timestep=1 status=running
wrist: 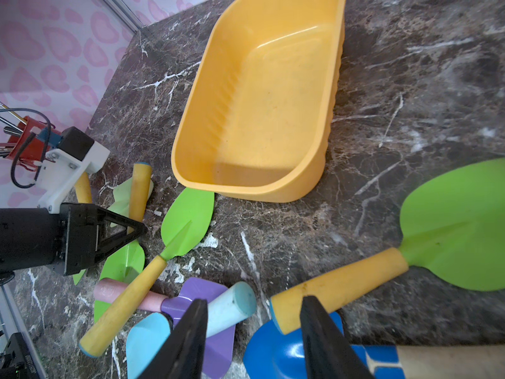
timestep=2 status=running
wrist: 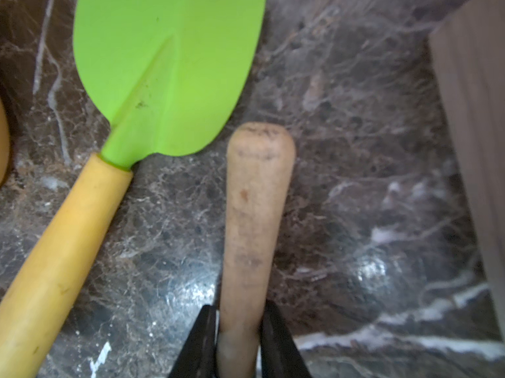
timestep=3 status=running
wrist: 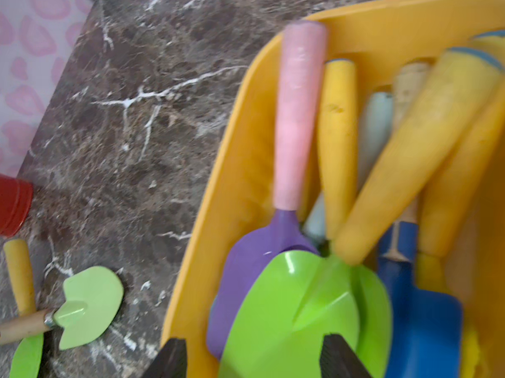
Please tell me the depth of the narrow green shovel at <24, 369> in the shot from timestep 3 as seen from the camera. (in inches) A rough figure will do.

13 inches

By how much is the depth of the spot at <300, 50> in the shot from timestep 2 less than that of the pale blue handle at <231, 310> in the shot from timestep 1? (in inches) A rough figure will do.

3 inches

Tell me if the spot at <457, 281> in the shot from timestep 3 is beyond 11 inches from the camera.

No

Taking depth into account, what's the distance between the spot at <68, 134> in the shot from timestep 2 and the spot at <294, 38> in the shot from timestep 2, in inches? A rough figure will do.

4 inches

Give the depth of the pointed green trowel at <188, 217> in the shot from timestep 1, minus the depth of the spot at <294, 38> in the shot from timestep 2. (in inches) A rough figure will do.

7 inches

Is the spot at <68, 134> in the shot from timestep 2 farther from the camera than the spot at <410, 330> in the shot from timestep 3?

No

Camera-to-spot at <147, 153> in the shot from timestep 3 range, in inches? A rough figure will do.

13 inches

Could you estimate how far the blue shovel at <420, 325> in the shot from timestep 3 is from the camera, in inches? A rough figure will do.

6 inches

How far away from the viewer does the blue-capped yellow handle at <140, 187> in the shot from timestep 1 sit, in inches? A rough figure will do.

12 inches

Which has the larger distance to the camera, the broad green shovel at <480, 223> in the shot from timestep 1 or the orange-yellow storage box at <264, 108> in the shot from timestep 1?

The orange-yellow storage box

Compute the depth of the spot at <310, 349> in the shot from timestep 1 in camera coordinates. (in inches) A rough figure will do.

3 inches

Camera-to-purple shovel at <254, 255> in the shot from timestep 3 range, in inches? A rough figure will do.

8 inches

